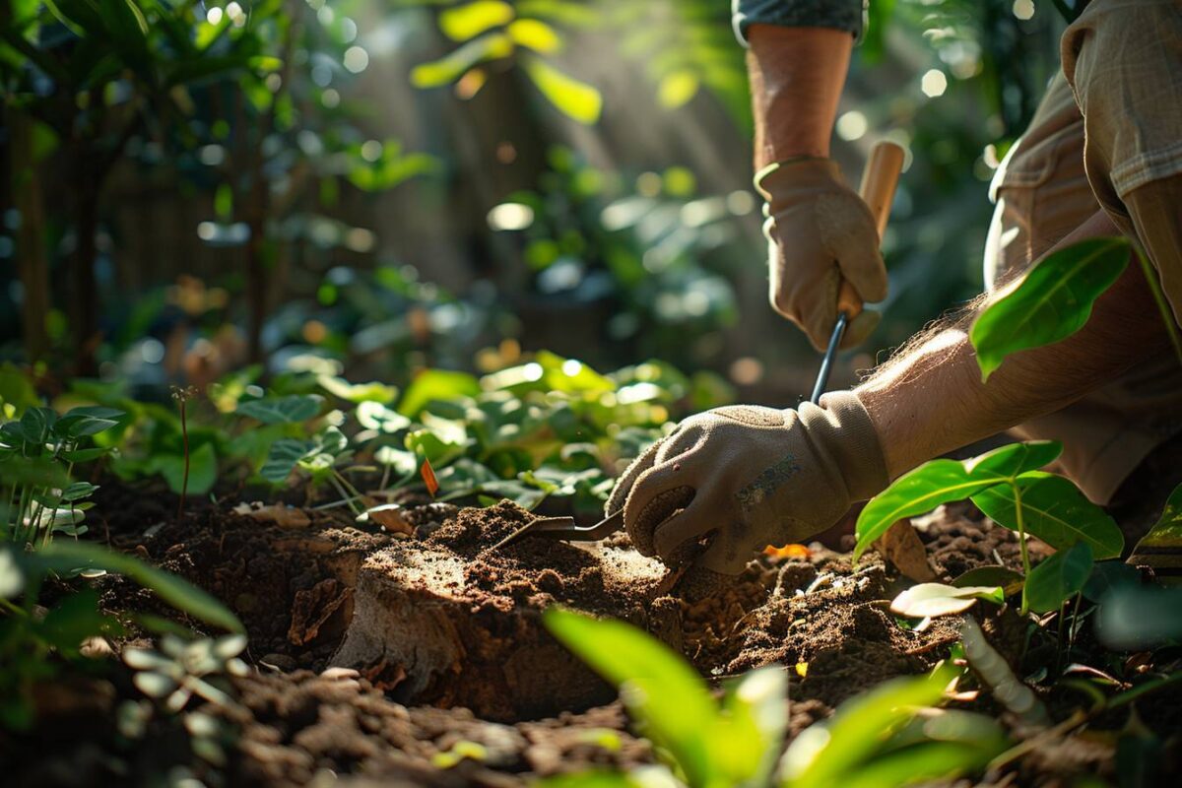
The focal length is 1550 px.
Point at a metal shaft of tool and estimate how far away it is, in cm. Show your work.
Pixel: (828, 359)
Edges: (814, 403), (844, 312)
Size in the image = sqrt((844 - 814)**2 + (403 - 312)**2) = 96 px
Actual size ~ 7.2 cm
Distance = focal length * actual size / size in the image = 1550 * 7.2 / 96 = 116.2 cm
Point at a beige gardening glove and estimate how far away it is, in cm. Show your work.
Pixel: (749, 481)
Edges: (607, 511), (876, 440)
Size in the image = sqrt((876 - 607)**2 + (511 - 440)**2) = 278 px
Actual size ~ 17.9 cm
Distance = focal length * actual size / size in the image = 1550 * 17.9 / 278 = 99.8 cm
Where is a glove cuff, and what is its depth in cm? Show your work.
Pixel: (847, 442)
Edges: (821, 397), (877, 492)
Size in the image = sqrt((877 - 821)**2 + (492 - 397)**2) = 110 px
Actual size ~ 7.2 cm
Distance = focal length * actual size / size in the image = 1550 * 7.2 / 110 = 101.5 cm
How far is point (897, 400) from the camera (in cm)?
101.2
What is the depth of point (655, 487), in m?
0.989
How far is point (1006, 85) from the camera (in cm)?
151.8
